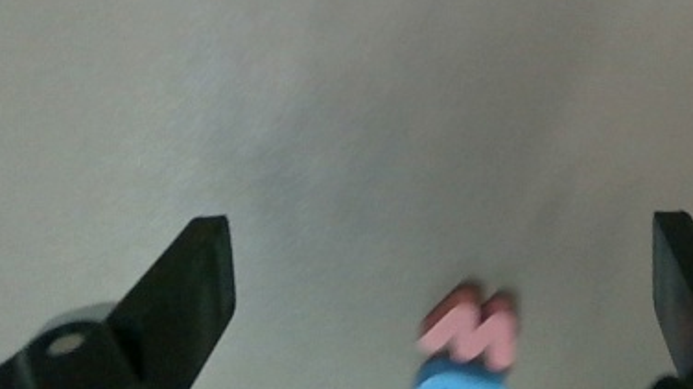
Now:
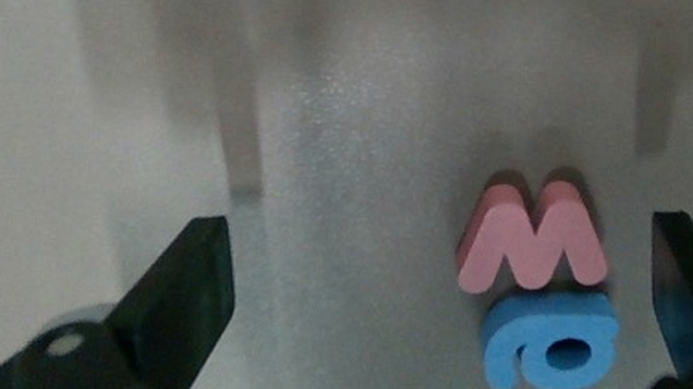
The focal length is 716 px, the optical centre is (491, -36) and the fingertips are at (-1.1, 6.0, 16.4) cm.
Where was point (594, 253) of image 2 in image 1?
[508, 349]
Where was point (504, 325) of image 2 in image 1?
[435, 375]
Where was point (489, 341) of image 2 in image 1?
[419, 386]
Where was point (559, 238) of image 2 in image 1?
[490, 334]
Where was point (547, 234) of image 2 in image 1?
[483, 330]
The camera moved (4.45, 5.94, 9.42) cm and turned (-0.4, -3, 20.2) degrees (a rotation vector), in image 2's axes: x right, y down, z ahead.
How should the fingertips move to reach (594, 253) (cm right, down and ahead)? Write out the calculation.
In image 1: (508, 349)
Lens distortion: small
With the camera's turn undone = (508, 349) rotated by (0.4, 3, -20.2) degrees = (676, 309)
Disparity in x = 676 - 594 = 82 px
Pixels from centre = 676 - 491 = 185 px
Depth = (focal length · move right - pixels from centre · move ahead) / disparity = (716 · 4.45 - 185 · 9.42) / 82 = (3186.2 - 1742.7) / 82 = 1443.5 / 82 = 17.6 cm
Right of the camera = (x - centre x) · depth / focal length = (594 - 491) · 17.6 / 716 = 2.5 cm
Down from the camera = (y - centre y) · depth / focal length = (253 - (-36)) · 17.6 / 716 = 7.1 cm
From the fingertips = (right, down, depth) - fingertips = (2.5, 7.1, 17.6) - (-1.1, 6.0, 16.4) = (3.6, 1.1, 1.2) cm
Between the fingers? maybe
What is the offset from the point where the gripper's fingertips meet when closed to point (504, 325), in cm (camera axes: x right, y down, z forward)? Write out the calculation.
In image 1: (435, 375)
Lens distortion: small
With the camera's turn undone = (435, 375) rotated by (0.4, 3, -20.2) degrees = (616, 357)
Disparity in x = 616 - 504 = 112 px
Pixels from centre = 616 - 491 = 125 px
Depth = (focal length · move right - pixels from centre · move ahead) / disparity = (716 · 4.45 - 125 · 9.42) / 112 = (3186.2 - 1177.5) / 112 = 2008.7 / 112 = 17.9 cm
Right of the camera = (x - centre x) · depth / focal length = (504 - 491) · 17.9 / 716 = 0.3 cm
Down from the camera = (y - centre y) · depth / focal length = (325 - (-36)) · 17.9 / 716 = 9.0 cm
From the fingertips = (right, down, depth) - fingertips = (0.3, 9.0, 17.9) - (-1.1, 6.0, 16.4) = (1.4, 3.0, 1.5) cm
Between the fingers? no
